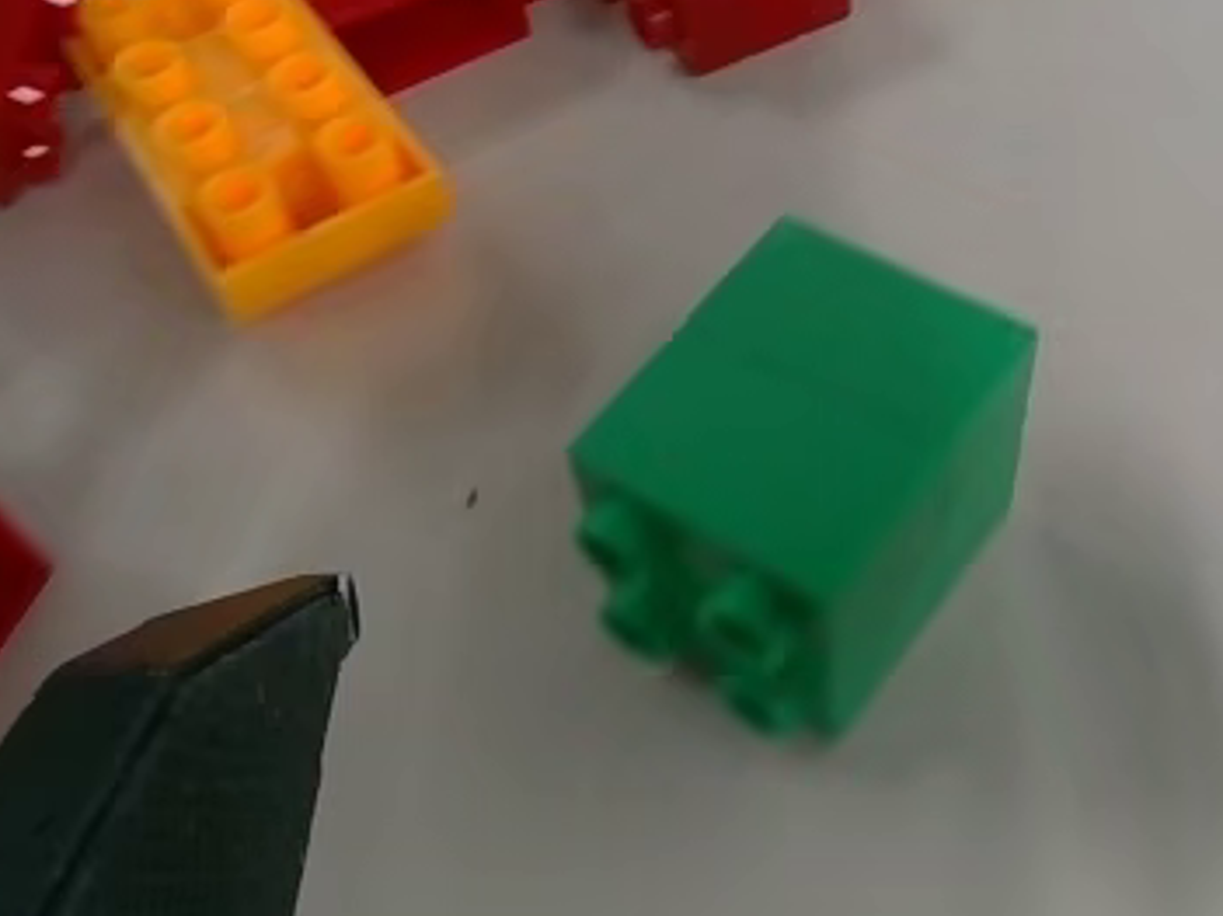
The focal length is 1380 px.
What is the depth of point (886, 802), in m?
0.142
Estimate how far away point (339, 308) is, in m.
0.185
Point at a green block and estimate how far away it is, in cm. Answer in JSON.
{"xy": [796, 475], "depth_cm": 12.9}
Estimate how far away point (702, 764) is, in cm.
14.5
